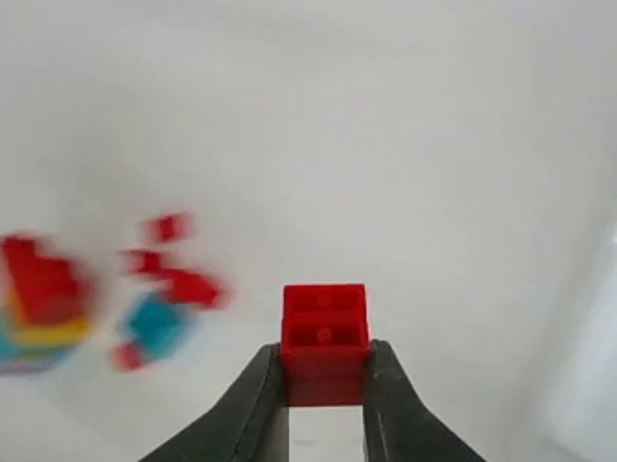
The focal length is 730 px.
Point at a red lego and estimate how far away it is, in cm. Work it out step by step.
Pixel: (325, 315)
Edge pixels: (323, 286), (326, 404)
Apparent span = √((326 - 323)² + (404 - 286)²) = 118 px
True span ≈ 2.3 cm
Distance from the camera = focal length × true span / apparent span = 730 × 2.3 / 118 = 14.2 cm
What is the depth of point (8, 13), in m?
0.593
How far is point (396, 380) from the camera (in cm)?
11.9
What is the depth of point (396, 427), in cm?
9.7
